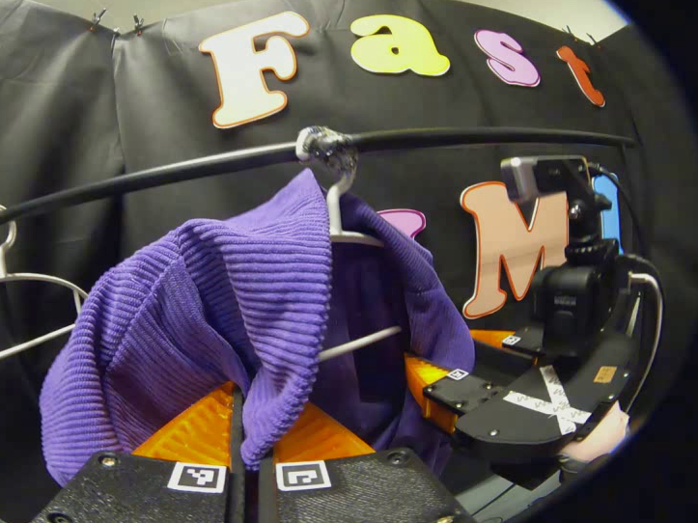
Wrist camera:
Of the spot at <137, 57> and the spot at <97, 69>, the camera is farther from the spot at <137, 57>.
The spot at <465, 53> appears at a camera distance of 55.0 cm.
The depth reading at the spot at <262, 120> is 56.1 cm.
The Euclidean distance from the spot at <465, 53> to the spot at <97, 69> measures 92.1 cm.
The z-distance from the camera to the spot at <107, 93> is 46.7 cm.
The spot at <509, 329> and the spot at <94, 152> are 101.6 cm apart.
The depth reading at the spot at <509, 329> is 63.5 cm.
